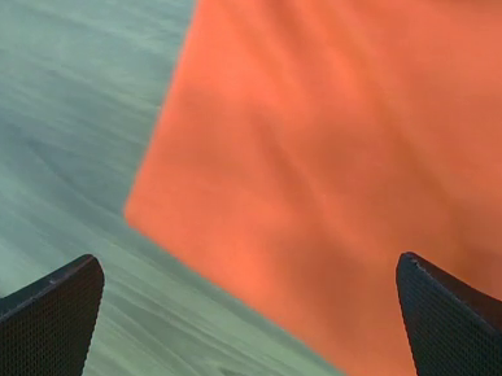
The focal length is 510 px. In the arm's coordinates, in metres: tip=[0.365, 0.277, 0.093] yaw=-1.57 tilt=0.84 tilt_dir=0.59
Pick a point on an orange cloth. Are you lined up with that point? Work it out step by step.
Orange cloth: at (428, 70)
Going straight down, the gripper lands at: (316, 228)
Error right in the picture ≈ 0.036 m
Error up in the picture ≈ 0.056 m
Picture right, in the arm's axes = (cos(yaw), sin(yaw)) = (cos(-1.57), sin(-1.57)) = (0.001, -1.000)
Picture up, in the arm's axes = (-sin(yaw), cos(yaw)) = (1.000, 0.001)
Move = error right × picture right + error up × picture up = 0.036 × (0.001, -1.000) + 0.056 × (1.000, 0.001) = (0.056, -0.036) m
New position = tip + move = (0.365, 0.277) + (0.056, -0.036) = (0.421, 0.241) m
Length of the move = √(0.056² + (-0.036)²) = 0.067 m
Lined up (within 0.02 m)? 0.067 ≥ 0.02, so no
